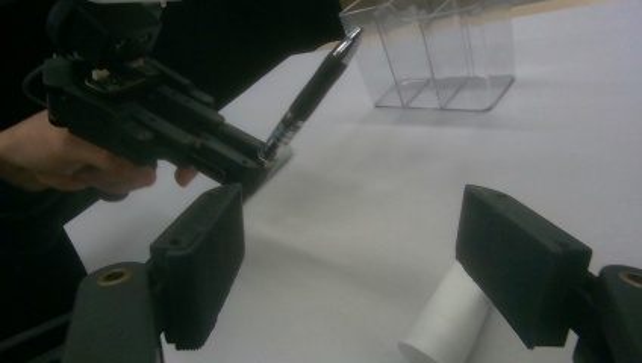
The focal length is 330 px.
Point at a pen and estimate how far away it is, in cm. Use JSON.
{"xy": [333, 65], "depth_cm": 16.1}
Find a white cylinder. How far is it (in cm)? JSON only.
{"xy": [439, 341], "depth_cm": 13.2}
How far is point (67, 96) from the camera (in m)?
0.179
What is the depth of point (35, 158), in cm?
22.2
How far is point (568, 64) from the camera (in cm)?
27.7
